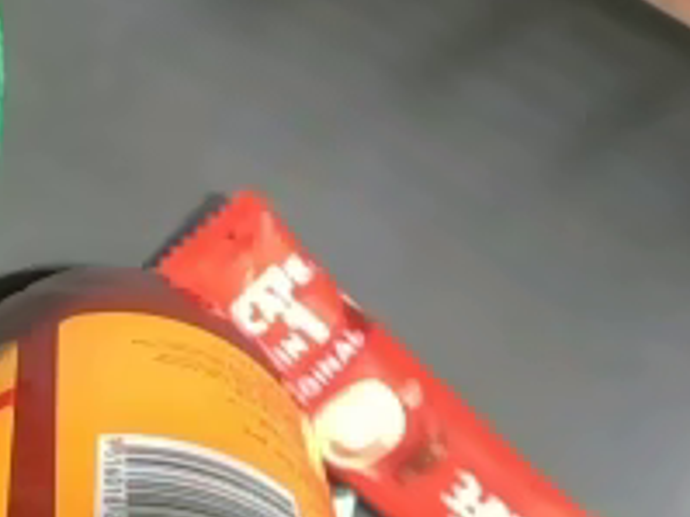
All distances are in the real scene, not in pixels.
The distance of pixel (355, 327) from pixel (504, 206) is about 4.2 cm.
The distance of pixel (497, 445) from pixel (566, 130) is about 6.4 cm.
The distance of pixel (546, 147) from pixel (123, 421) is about 15.1 cm.
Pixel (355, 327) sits 21.5 cm from the camera.
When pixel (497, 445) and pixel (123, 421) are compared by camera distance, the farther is pixel (497, 445).
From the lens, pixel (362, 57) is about 21.3 cm away.
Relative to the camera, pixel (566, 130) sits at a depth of 23.4 cm.
